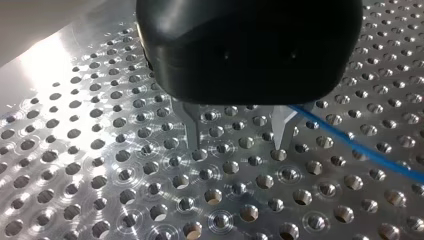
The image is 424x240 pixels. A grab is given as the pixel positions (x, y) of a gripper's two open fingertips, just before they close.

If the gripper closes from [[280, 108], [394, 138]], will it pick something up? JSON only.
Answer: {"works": false, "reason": "slips"}

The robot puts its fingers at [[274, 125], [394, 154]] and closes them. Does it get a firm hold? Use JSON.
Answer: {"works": true}

